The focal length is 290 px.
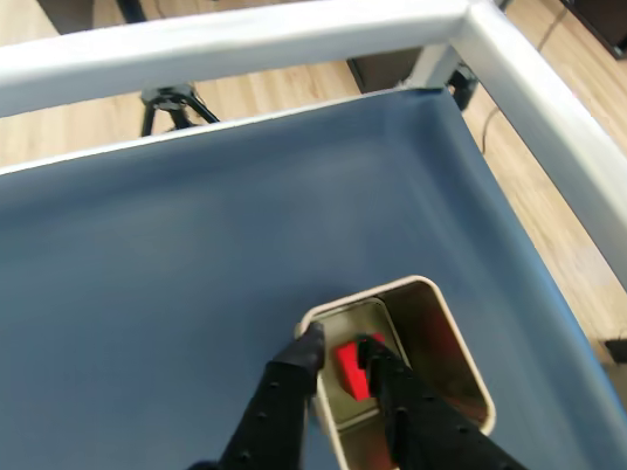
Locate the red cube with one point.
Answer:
(348, 373)

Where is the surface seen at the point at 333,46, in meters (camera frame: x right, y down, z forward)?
(0.017, -0.155, 0.234)

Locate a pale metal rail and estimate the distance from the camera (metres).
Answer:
[288, 30], 0.214 metres

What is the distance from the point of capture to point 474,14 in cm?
23.5

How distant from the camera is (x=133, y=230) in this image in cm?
26.3

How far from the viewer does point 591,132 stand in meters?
0.196

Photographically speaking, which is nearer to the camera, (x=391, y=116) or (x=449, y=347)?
(x=449, y=347)

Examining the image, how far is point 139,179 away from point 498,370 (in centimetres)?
36.8

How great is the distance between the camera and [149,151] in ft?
0.920

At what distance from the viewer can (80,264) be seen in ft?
0.824

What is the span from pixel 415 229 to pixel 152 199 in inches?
10.12

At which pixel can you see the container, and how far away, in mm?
(468,385), 154 mm

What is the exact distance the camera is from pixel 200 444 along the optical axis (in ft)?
0.727

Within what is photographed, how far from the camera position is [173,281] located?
255mm

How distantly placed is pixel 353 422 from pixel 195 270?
17.7cm

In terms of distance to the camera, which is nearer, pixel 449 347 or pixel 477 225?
pixel 449 347

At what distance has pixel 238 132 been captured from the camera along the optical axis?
29.6cm

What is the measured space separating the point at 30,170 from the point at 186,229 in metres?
0.159

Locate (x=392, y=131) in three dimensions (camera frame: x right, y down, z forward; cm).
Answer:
(8.5, -11.2, 31.3)
